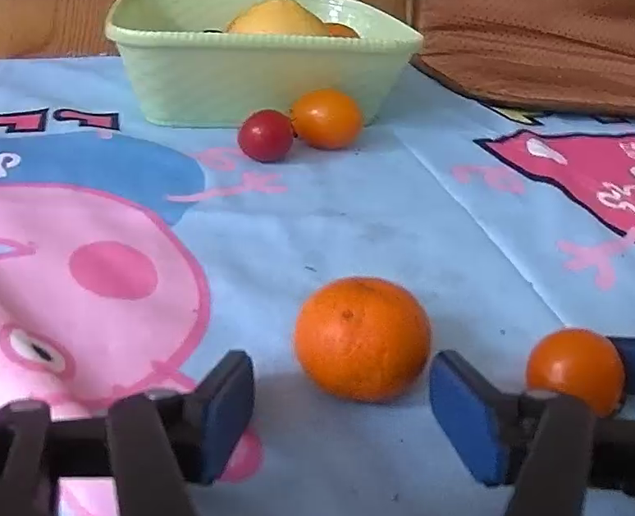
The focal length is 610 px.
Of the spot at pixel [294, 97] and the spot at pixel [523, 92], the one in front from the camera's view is the spot at pixel [294, 97].
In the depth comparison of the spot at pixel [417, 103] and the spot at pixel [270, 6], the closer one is the spot at pixel [270, 6].
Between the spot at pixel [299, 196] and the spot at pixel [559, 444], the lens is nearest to the spot at pixel [559, 444].
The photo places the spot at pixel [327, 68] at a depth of 29.5 centimeters.
